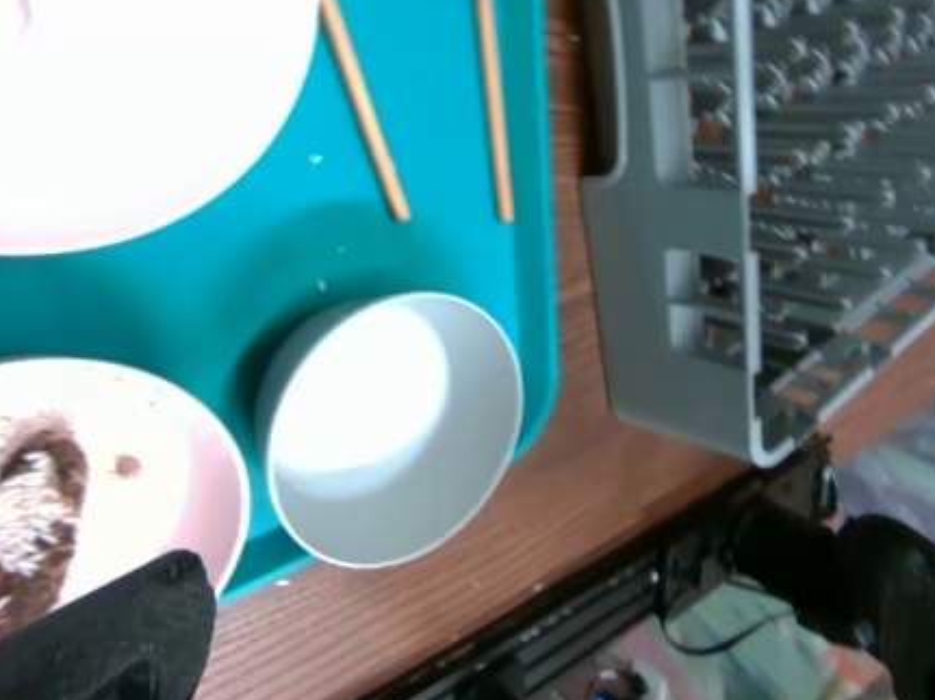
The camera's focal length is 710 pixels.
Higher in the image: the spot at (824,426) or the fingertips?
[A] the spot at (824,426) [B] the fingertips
[A] the spot at (824,426)

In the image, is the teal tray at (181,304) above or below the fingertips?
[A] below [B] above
[B] above

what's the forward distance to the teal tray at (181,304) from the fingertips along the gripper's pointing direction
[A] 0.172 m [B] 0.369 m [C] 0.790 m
[A] 0.172 m

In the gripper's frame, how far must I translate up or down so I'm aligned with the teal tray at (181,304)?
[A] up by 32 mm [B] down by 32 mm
[B] down by 32 mm

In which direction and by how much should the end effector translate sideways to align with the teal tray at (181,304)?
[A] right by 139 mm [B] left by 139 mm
[B] left by 139 mm

